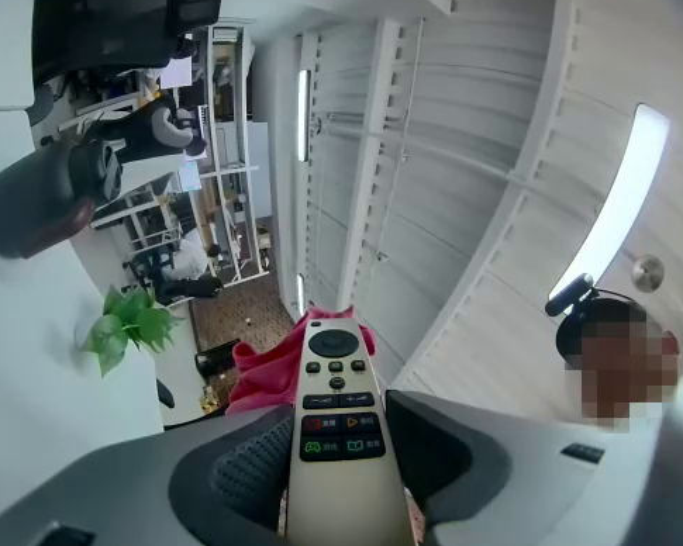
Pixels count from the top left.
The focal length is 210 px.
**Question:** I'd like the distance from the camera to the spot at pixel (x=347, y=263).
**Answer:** The camera is 2.952 m from the spot at pixel (x=347, y=263).

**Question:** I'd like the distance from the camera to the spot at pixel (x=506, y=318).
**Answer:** The camera is 1.467 m from the spot at pixel (x=506, y=318).

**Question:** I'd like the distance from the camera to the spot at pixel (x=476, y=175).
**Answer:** The camera is 1.514 m from the spot at pixel (x=476, y=175).

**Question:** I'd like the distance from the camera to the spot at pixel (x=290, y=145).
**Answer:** The camera is 3.276 m from the spot at pixel (x=290, y=145).

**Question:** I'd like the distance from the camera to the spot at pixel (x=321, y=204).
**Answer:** The camera is 3.388 m from the spot at pixel (x=321, y=204).

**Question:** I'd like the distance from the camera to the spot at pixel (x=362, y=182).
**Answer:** The camera is 2.274 m from the spot at pixel (x=362, y=182).

